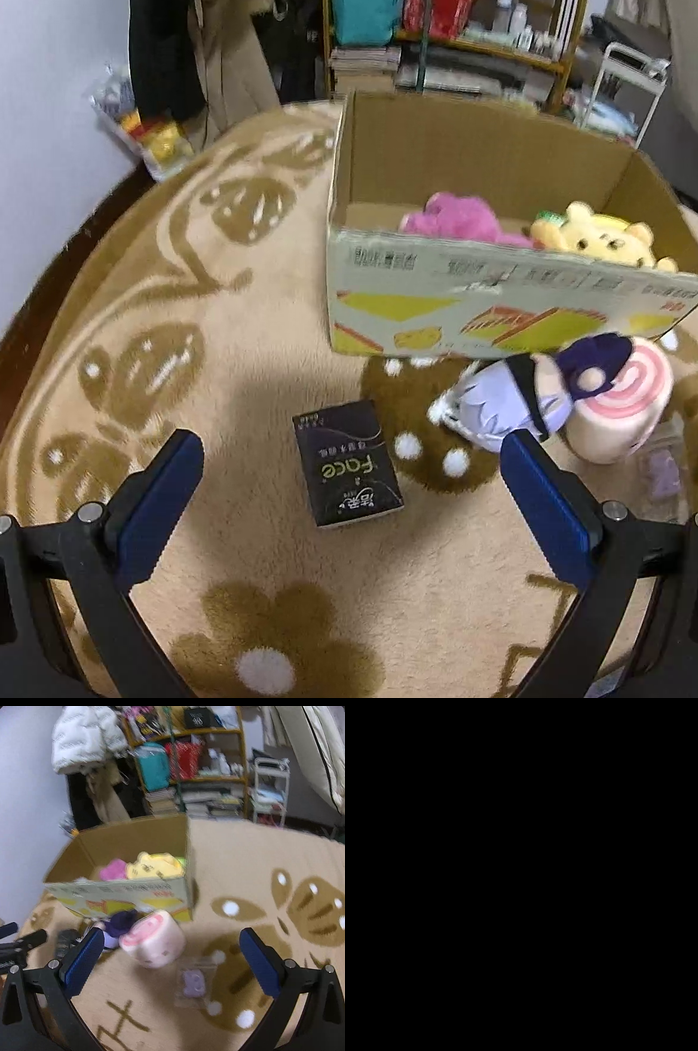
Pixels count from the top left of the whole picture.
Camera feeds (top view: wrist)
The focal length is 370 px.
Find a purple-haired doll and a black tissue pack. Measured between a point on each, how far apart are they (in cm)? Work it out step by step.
Purple-haired doll: at (531, 400), depth ≈ 16.7 cm
Black tissue pack: at (347, 471), depth ≈ 18.2 cm
Offset across the image ≈ 10.0 cm
Depth offset = 18.2 - 16.7 = 1.5 cm
Straight-line distance = sqrt(offset across the image^2 + depth offset^2) = sqrt(10.0^2 + 1.5^2) = 10.1 cm
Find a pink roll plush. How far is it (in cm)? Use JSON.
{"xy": [625, 418], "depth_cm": 16.3}
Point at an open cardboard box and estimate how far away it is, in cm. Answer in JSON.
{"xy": [513, 297], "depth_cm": 17.1}
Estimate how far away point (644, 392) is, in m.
0.165
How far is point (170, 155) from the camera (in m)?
0.900
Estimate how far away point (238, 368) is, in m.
0.237
